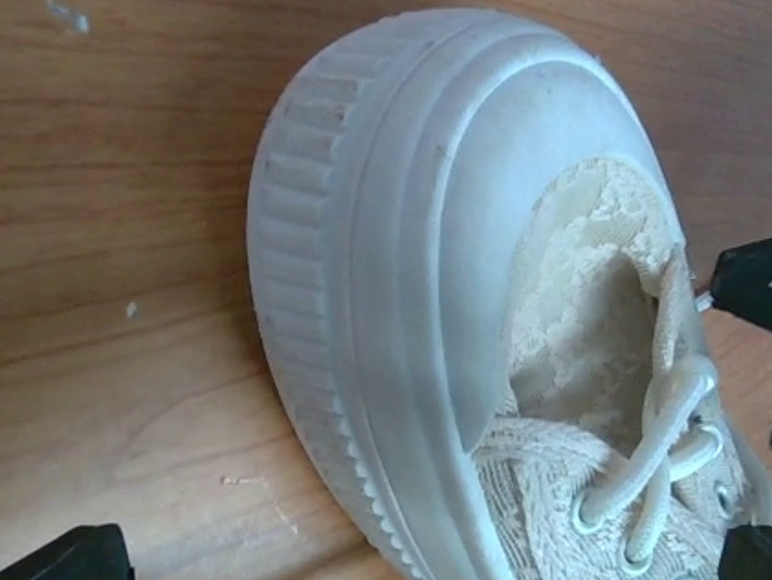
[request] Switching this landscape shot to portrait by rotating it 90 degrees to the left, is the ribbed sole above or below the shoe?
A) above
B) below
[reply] B)
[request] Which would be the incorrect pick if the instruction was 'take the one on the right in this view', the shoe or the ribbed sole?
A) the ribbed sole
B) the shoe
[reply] A)
